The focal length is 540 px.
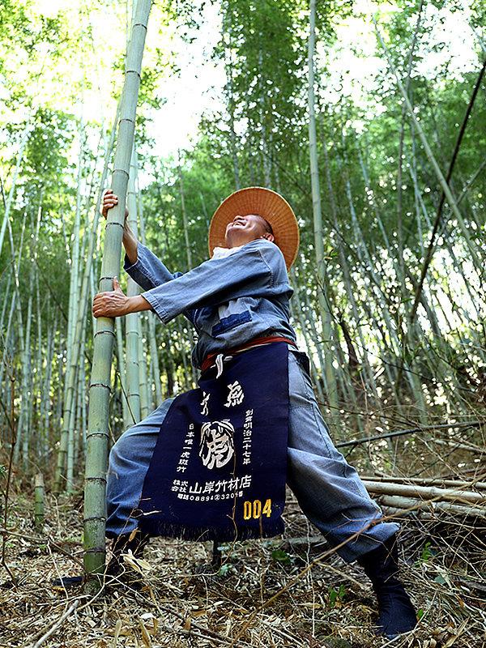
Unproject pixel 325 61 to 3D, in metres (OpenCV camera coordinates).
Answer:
(0.91, -2.91, 6.04)

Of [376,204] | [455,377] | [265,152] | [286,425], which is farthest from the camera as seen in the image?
[376,204]

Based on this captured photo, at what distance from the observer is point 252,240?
2.20 meters

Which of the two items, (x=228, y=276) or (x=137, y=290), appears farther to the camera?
(x=137, y=290)

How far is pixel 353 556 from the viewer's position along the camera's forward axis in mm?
1612

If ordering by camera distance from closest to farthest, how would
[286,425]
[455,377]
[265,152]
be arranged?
[286,425], [455,377], [265,152]

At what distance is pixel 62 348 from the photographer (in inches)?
317

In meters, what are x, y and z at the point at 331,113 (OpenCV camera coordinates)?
(1.04, -2.46, 6.35)

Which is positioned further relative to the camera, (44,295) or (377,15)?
(44,295)

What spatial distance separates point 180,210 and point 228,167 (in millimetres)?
2033

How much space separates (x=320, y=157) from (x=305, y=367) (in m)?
4.89

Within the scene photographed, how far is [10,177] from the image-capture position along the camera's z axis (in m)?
5.74

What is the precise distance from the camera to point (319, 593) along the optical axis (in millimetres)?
1898

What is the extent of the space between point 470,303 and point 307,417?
14.4 feet

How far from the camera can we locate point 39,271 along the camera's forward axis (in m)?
6.93

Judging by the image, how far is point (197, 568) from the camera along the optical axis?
215 centimetres

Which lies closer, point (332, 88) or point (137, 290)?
point (137, 290)

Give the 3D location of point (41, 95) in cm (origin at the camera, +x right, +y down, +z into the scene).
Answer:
(-204, -232, 551)

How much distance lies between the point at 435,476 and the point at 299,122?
14.5 feet

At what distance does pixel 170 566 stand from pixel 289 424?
3.04 ft

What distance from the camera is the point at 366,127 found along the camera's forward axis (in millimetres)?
7688

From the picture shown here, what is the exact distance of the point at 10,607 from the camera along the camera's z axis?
4.97ft

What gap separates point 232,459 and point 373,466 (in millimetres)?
1056
